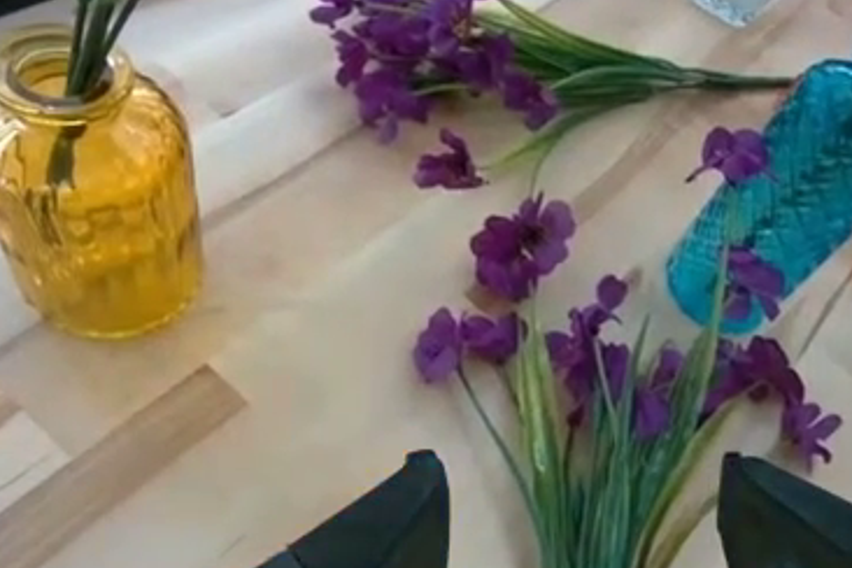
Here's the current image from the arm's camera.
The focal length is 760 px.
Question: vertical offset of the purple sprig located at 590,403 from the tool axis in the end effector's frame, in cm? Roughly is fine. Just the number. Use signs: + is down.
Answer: 7

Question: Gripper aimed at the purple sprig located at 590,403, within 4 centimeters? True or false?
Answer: False

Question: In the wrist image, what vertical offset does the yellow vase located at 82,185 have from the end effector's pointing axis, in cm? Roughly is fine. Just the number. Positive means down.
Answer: -3

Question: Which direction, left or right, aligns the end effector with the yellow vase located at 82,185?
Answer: left

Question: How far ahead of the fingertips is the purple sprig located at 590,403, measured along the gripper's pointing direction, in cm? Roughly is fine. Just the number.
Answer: 18

